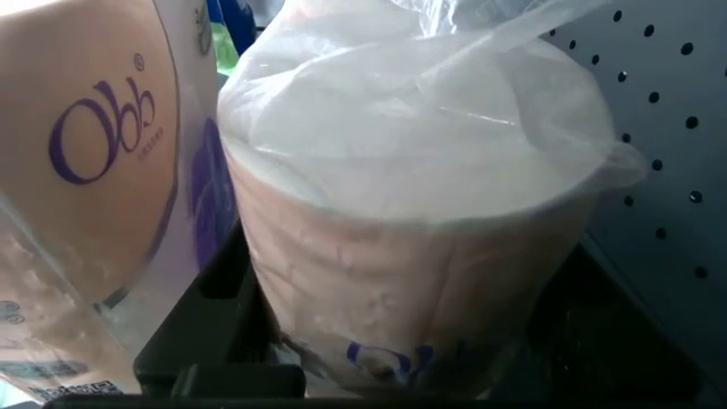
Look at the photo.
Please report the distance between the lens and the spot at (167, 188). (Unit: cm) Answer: 12.3 cm
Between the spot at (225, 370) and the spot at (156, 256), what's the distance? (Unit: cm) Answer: 7.4 cm
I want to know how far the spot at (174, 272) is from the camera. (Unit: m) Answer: 0.133 m
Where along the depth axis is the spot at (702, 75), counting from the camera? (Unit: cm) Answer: 17.0 cm
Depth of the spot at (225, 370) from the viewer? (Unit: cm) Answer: 6.5 cm
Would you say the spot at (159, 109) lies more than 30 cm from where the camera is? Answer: No
